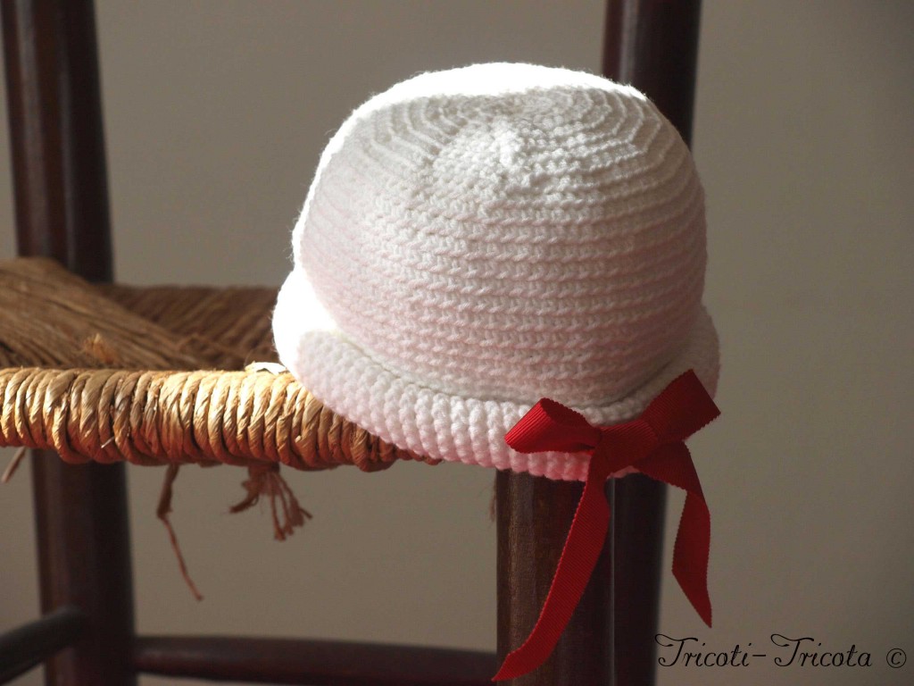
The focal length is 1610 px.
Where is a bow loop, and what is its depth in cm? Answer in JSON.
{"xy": [552, 430], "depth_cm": 62.0}
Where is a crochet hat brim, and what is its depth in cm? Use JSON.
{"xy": [445, 411], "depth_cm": 63.9}
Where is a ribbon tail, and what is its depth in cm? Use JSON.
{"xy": [689, 523], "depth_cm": 68.2}
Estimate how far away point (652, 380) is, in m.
0.672
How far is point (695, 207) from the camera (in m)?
0.668
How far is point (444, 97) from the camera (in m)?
0.666
